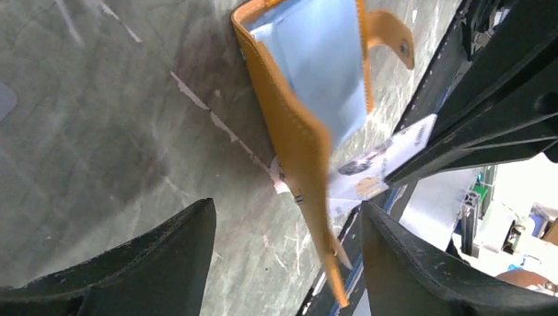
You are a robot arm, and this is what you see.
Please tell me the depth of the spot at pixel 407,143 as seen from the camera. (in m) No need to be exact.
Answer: around 0.16 m
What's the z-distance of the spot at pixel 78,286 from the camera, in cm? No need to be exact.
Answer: around 7 cm
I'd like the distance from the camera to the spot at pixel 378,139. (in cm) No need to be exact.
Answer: around 33 cm
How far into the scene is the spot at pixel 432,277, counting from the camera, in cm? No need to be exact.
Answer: around 8 cm
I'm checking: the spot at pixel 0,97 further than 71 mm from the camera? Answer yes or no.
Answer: yes
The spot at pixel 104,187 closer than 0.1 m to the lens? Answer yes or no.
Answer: no
